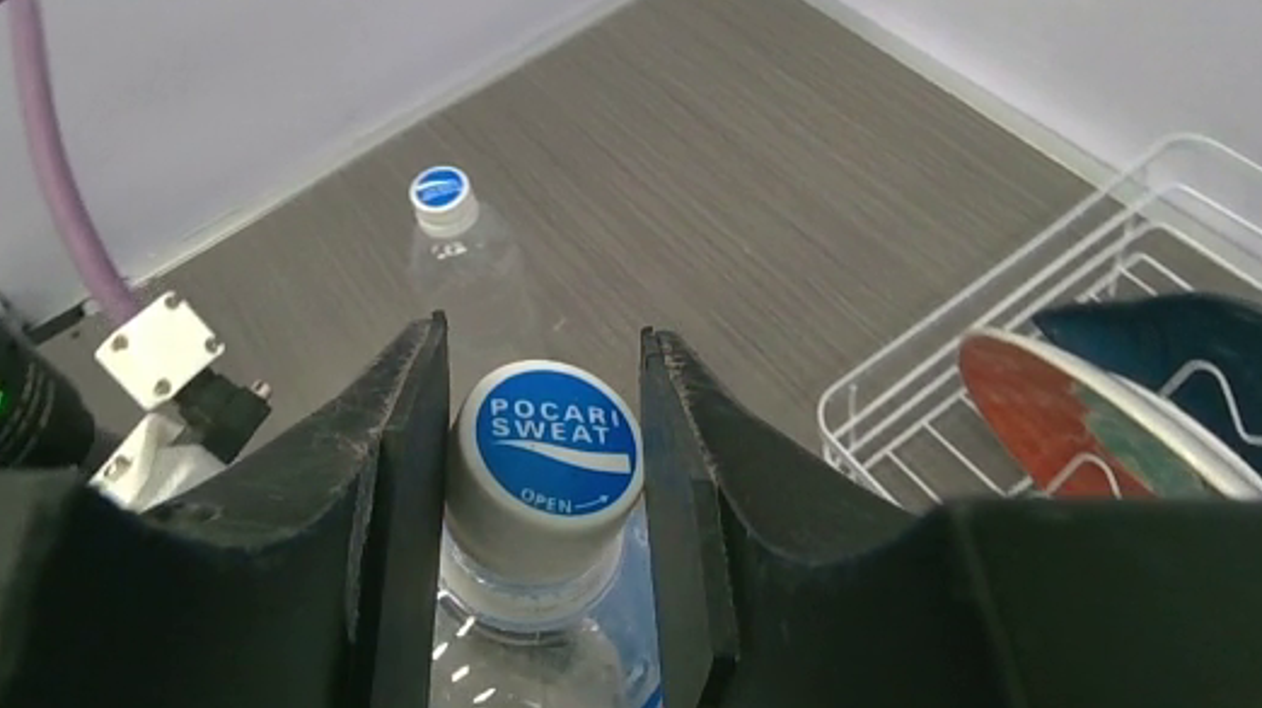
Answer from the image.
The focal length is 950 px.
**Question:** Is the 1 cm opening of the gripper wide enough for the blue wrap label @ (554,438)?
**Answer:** no

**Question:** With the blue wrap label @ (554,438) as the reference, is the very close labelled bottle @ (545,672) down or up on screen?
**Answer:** down

